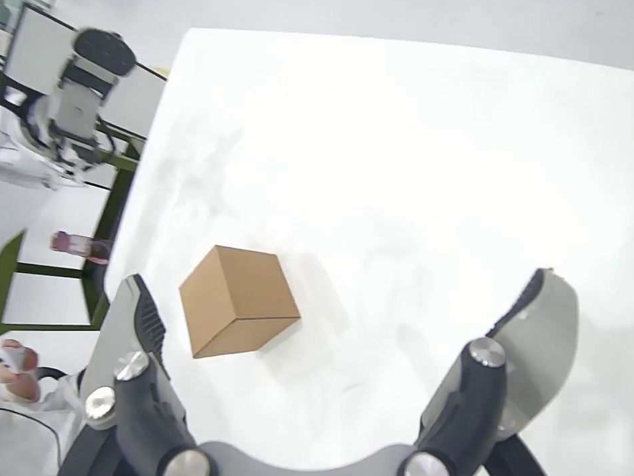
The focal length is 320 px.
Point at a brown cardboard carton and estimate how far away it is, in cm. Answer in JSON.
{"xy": [237, 297], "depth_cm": 29.2}
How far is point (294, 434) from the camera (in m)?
0.32
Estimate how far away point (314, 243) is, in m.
0.33
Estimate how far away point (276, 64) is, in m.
0.41
